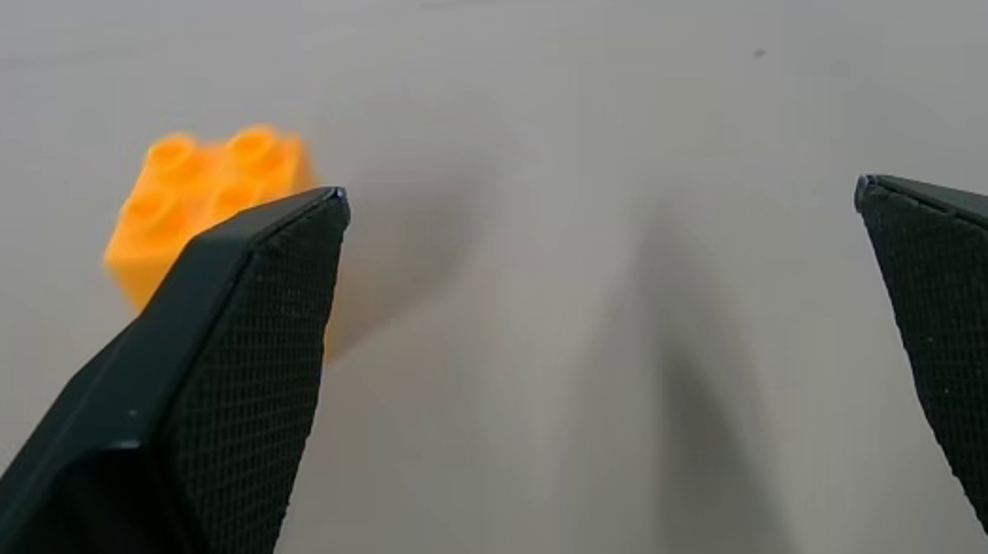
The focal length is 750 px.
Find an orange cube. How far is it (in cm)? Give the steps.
Position in the image: (204, 196)
Endpoints: (103, 257), (280, 132)
Apparent size = sqrt((280 - 103)^2 + (257 - 132)^2) = 217 px
True size: about 4.0 cm
Distance = focal length * true size / apparent size = 750 * 4.0 / 217 = 13.8 cm
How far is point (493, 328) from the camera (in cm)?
16.4
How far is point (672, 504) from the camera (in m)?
0.132
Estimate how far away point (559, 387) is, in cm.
15.2
